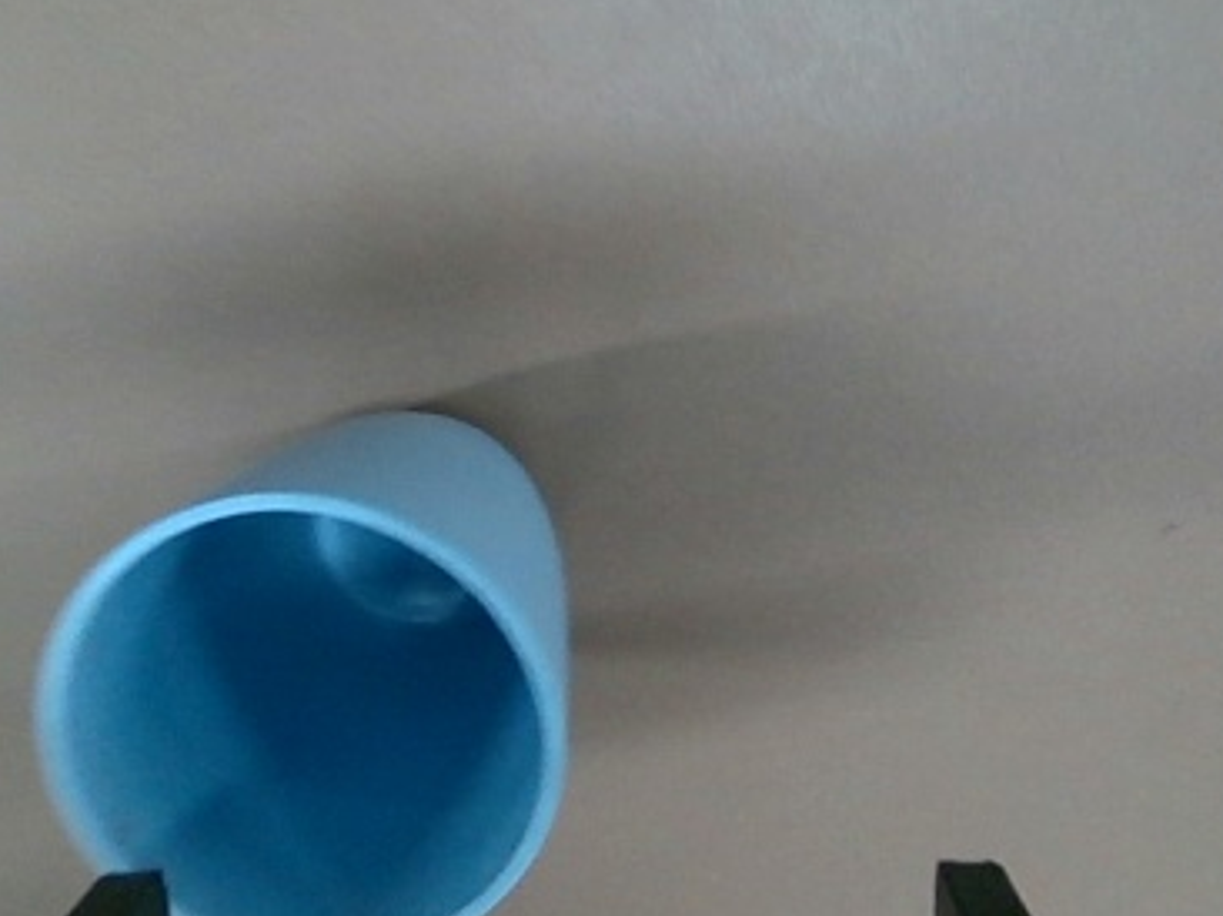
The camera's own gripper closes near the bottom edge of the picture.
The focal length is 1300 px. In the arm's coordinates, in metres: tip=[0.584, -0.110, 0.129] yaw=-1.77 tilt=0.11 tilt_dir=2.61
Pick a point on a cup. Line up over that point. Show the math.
Cup: at (302, 690)
Going straight down, the gripper lands at: (575, 758)
Gap right in the picture: about -0.062 m
Gap up in the picture: about -0.018 m, ignoring height (the point only appears above the landing spot because of the viewpoint)
Picture right, in the arm's axes = (cos(yaw), sin(yaw)) = (cos(-1.77), sin(-1.77)) = (-0.198, -0.980)
Picture up, in the arm's axes = (-sin(yaw), cos(yaw)) = (0.980, -0.198)
Move = gap right * picture right + gap up * picture up = -0.062 * (-0.198, -0.980) + (-0.018) * (0.980, -0.198) = (-0.005, 0.064) m
New position = tip + move = (0.584, -0.110) + (-0.005, 0.064) = (0.579, -0.046) m
Length of the move = sqrt((-0.005)^2 + 0.064^2) = 0.064 m
Lined up before moving (within 0.02 m)? 0.064 >= 0.02, so no
